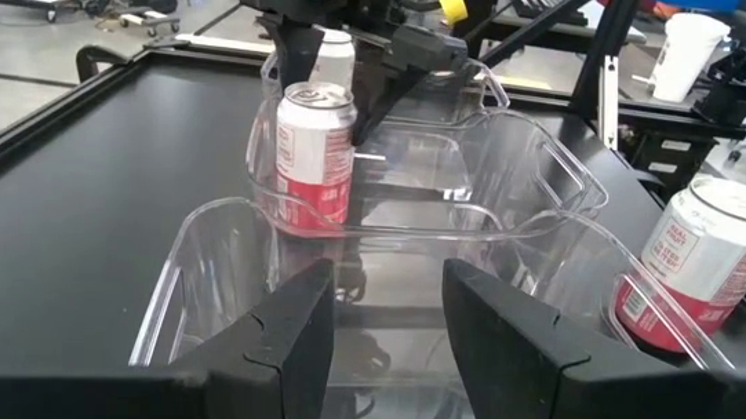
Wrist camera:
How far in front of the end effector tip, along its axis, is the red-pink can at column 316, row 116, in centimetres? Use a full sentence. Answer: In the gripper's forward direction, the gap from the tips to the red-pink can at column 316, row 116 measures 24.9 centimetres.
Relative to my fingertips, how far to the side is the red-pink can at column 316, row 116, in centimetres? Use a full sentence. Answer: Compared with the fingertips, the red-pink can at column 316, row 116 sits off to the side by 3.9 centimetres left.
